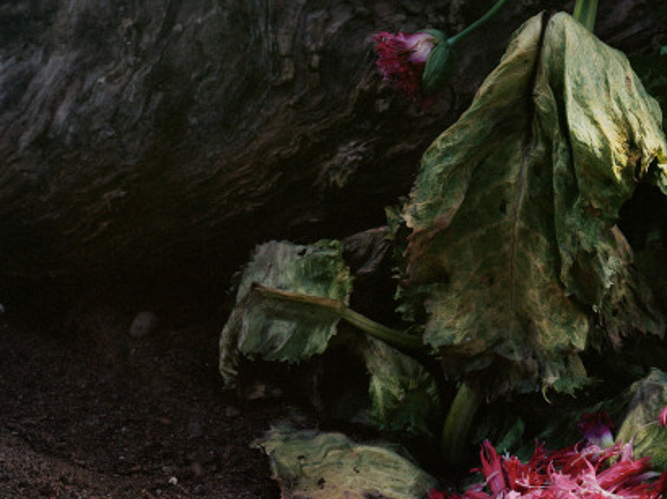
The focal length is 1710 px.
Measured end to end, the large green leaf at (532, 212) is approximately 20.6 cm.
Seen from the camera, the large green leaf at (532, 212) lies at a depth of 96.1 cm.
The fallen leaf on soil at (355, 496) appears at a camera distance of 96.4 cm.
